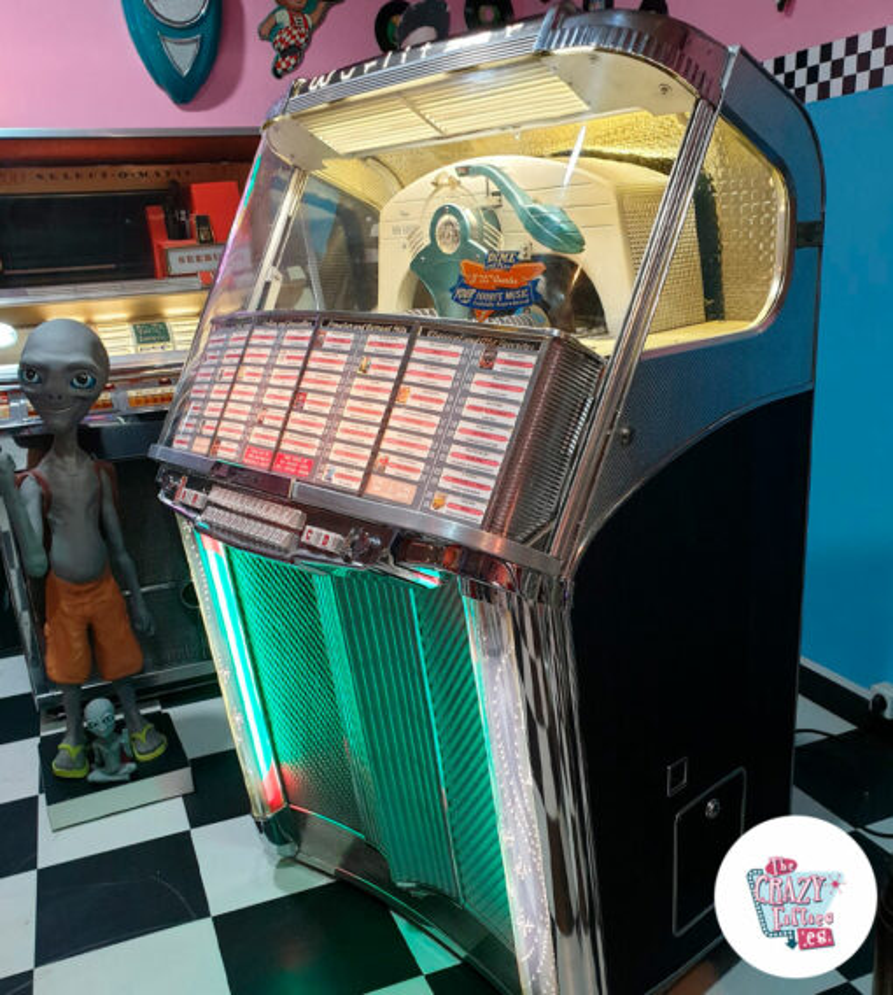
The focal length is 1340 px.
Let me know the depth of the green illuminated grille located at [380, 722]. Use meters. 2.20
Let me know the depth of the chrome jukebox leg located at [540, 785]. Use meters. 1.88
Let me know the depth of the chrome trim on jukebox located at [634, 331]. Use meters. 1.80
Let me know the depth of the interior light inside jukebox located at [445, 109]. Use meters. 2.07
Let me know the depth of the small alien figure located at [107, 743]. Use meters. 2.83
